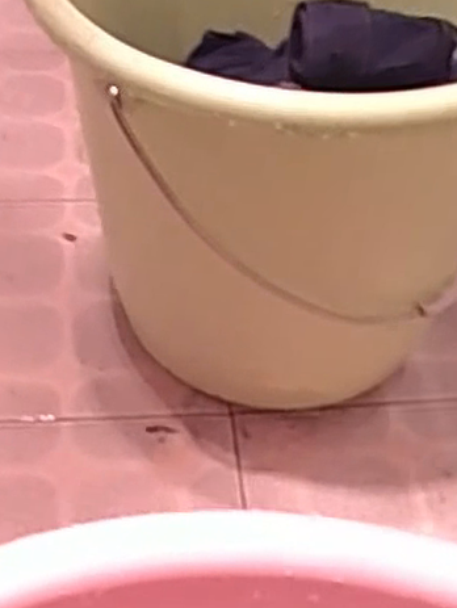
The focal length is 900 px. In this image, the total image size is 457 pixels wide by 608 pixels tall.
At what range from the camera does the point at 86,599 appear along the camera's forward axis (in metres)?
0.357

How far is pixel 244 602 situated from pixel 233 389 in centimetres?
28.4

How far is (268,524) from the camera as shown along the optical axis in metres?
0.372

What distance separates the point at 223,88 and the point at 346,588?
0.764 feet

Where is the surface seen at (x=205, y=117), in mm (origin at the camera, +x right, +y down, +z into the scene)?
(-11, -89, 436)

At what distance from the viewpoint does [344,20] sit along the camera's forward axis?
0.581 metres

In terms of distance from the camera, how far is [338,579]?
36.4 cm

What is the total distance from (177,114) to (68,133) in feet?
1.519

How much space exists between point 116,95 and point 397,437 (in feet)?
1.117

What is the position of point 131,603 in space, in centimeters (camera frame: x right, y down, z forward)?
(-4.0, 12.4, 36.7)

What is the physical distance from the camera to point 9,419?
655 mm

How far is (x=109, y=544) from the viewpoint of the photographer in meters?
0.361

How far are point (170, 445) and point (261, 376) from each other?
0.091 m

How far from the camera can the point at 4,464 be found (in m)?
0.626

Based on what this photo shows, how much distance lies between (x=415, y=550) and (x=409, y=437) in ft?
0.986

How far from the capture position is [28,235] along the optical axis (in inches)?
30.96

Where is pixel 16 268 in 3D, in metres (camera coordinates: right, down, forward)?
(-0.180, -0.030, 0.757)

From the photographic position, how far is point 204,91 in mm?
434
